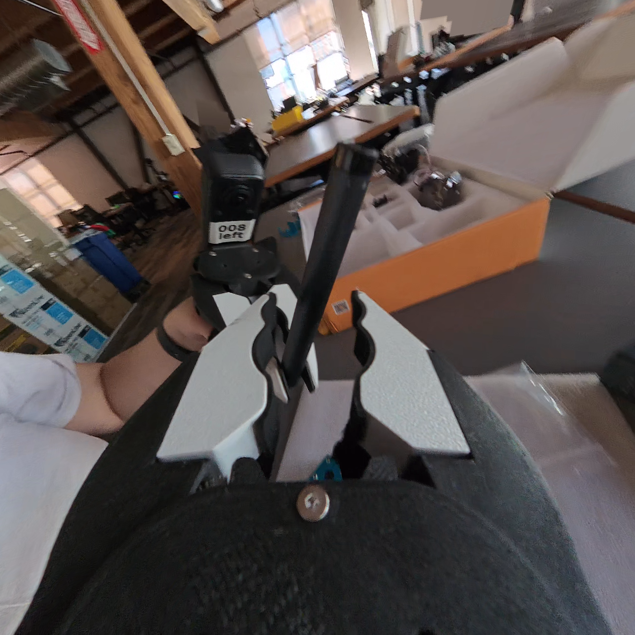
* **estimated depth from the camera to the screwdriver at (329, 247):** 123 mm.
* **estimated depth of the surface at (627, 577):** 148 mm.
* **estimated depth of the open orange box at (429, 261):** 324 mm.
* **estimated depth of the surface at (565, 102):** 448 mm.
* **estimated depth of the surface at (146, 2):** 4147 mm.
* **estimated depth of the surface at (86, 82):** 4977 mm.
